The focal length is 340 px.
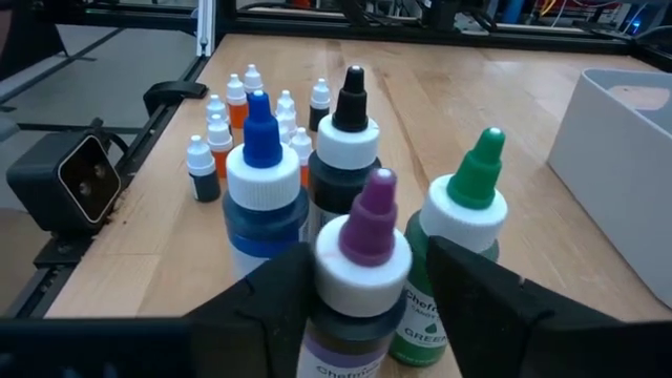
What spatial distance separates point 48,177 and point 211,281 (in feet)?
0.332

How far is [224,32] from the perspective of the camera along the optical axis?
1.763 ft

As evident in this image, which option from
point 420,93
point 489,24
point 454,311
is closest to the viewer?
point 454,311

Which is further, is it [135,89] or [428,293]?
[135,89]

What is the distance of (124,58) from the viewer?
8.282ft

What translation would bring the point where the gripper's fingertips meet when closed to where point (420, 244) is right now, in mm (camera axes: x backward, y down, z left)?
(-12, 0, -19)

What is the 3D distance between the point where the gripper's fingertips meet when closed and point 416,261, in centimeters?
2.4

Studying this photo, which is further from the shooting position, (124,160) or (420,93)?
(420,93)

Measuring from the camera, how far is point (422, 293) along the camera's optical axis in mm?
129

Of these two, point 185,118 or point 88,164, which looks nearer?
point 88,164

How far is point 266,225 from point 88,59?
3.123 metres

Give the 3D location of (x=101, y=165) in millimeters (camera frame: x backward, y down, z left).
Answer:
(-216, -16, 151)

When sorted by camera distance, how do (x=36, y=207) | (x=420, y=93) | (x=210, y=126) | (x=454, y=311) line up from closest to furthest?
(x=454, y=311), (x=36, y=207), (x=210, y=126), (x=420, y=93)

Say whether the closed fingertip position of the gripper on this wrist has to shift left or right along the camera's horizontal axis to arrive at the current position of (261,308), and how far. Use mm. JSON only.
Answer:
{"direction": "left", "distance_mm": 24}

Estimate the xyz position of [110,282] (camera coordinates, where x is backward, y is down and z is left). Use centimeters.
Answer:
(-18.9, 5.2, 12.7)

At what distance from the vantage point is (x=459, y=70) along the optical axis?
0.490 m

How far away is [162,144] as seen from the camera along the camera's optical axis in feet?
0.969

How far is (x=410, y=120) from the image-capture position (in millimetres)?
362

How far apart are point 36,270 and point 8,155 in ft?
6.209

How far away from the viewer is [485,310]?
2.85 inches

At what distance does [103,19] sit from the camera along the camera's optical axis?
20.94 inches

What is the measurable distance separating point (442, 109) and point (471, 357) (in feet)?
1.132

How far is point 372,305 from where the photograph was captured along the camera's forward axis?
0.098 meters

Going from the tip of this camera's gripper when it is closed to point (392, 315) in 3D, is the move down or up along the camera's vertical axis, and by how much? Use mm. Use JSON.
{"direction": "down", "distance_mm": 21}

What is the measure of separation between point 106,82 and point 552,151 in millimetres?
2646

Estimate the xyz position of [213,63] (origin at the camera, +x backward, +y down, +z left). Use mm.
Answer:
(-445, -167, 163)

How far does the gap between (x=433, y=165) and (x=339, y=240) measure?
220mm
